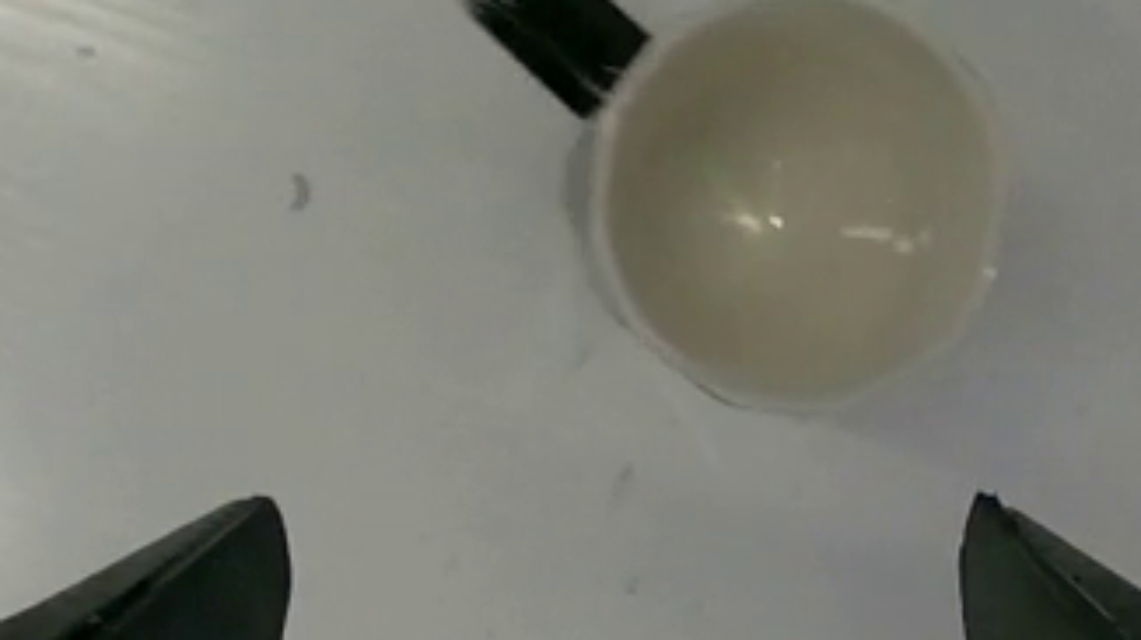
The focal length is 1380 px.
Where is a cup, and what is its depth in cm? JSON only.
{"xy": [799, 162], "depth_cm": 27.7}
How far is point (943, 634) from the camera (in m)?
0.41
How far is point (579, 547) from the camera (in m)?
0.38
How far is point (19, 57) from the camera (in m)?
0.34
